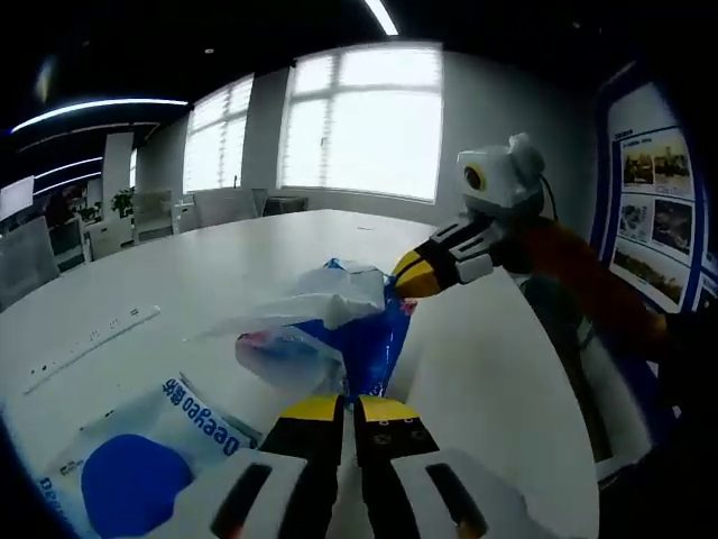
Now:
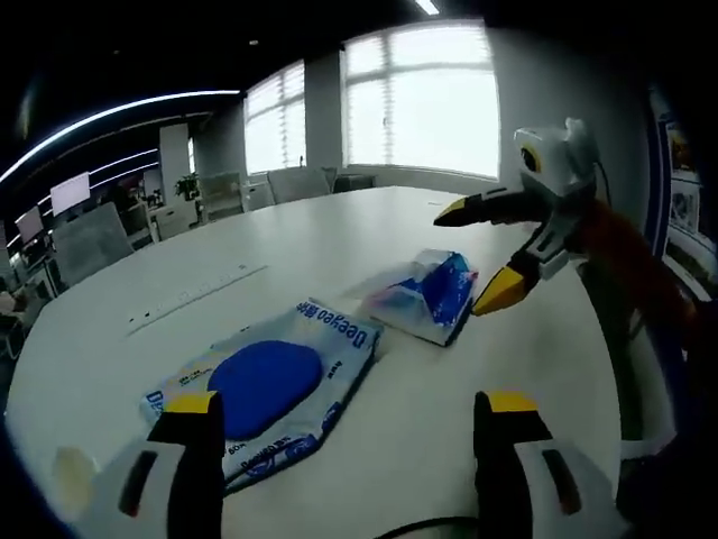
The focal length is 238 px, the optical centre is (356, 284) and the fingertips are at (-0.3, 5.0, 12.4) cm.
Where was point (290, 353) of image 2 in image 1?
[152, 454]
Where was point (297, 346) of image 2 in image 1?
[160, 446]
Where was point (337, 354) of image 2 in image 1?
[204, 463]
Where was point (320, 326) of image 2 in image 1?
[185, 420]
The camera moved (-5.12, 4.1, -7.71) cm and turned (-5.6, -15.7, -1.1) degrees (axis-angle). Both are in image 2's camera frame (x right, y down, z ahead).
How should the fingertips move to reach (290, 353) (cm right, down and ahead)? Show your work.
Same point in image 1: (152, 454)
Lens distortion: too large to triangulate
Depth by eye ≈ 20.0 cm
Right of the camera ≈ -5.9 cm
Down from the camera ≈ 6.1 cm
From the fingertips = (right, down, depth) - fingertips = (-5.9, 6.1, 20.0) - (-0.3, 5.0, 12.4) = (-5.6, 1.1, 7.6) cm
If I closed now, would that point be between the fingertips? no
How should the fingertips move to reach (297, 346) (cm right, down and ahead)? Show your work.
Same point in image 1: (160, 446)
Lens distortion: too large to triangulate
Depth by eye ≈ 20.8 cm
Right of the camera ≈ -5.4 cm
Down from the camera ≈ 5.7 cm
From the fingertips = (right, down, depth) - fingertips = (-5.4, 5.7, 20.8) - (-0.3, 5.0, 12.4) = (-5.1, 0.7, 8.4) cm
If I closed now, would that point be between the fingertips? no
